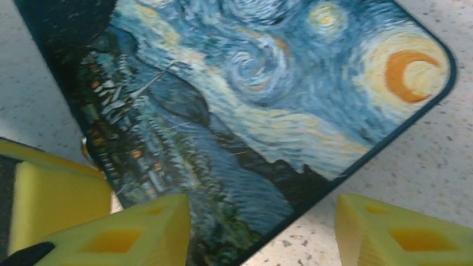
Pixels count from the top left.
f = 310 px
Q1. Euclidean distance, fingertips → the swirl-painted box located at [234, 70]?
A1. 0.053 metres

